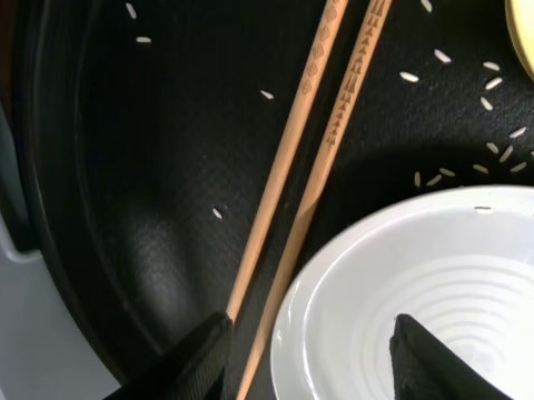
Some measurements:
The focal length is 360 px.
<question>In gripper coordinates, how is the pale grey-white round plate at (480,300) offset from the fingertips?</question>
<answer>You'd move 7.6 cm right, 3.7 cm down and 5.6 cm forward.</answer>
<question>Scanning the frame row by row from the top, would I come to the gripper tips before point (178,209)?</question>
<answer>No.</answer>
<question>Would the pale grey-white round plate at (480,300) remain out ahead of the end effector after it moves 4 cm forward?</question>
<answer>Yes</answer>
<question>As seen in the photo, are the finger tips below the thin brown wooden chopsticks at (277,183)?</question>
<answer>Yes.</answer>
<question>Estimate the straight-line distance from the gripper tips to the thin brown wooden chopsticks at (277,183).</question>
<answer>8.2 cm.</answer>
